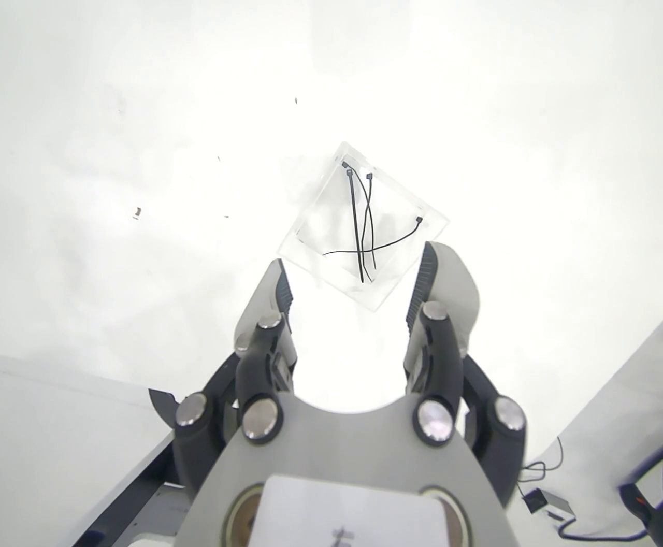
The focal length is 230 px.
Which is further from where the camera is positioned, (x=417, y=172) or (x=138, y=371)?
(x=138, y=371)

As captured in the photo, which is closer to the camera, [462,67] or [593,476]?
[462,67]

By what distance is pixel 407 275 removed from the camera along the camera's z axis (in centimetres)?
22.5

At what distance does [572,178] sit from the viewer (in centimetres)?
19.3

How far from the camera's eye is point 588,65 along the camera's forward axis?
16.6 cm

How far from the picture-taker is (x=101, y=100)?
0.580 feet

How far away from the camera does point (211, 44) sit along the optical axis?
0.17m

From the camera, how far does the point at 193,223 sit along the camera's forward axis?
0.21 meters

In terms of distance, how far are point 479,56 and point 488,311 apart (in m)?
0.22

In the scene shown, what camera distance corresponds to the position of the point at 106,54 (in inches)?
6.57

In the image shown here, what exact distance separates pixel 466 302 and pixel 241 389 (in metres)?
0.08

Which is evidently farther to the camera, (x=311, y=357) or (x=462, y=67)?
(x=311, y=357)

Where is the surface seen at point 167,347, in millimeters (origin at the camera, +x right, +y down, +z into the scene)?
(-205, 102, 257)

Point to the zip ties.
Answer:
(358, 221)

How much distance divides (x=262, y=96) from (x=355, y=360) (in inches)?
10.41

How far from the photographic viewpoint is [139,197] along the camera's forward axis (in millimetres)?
201

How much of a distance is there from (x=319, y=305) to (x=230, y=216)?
118 mm

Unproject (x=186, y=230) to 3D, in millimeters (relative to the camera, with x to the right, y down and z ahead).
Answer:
(-151, -23, 211)
